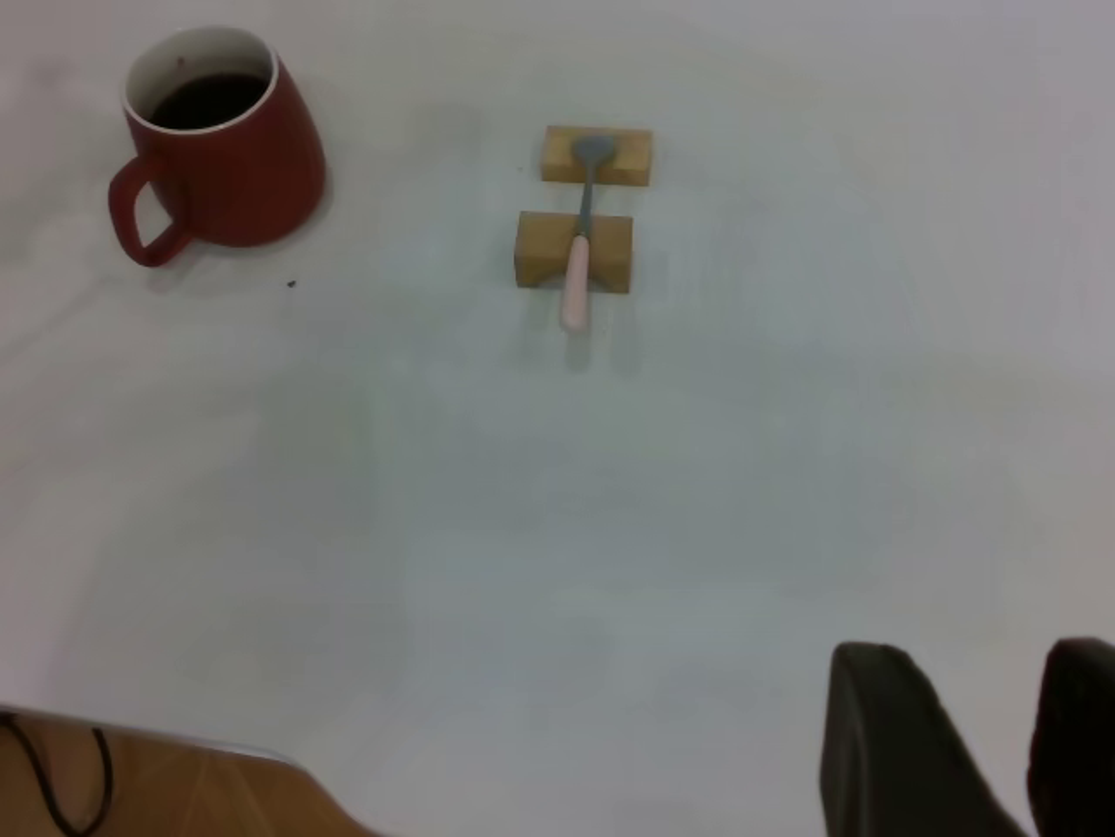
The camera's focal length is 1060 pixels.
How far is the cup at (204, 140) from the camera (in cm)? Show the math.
Actual size: about 9.2 cm
Endpoints: (137, 155), (311, 118)
Size in pixels = sqrt((311 - 137)^2 + (155 - 118)^2) = 178 px
Depth = focal length * actual size / size in pixels = 1060 * 9.2 / 178 = 54.8 cm
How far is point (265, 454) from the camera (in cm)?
52.4
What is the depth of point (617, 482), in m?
0.51
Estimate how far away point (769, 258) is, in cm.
57.2
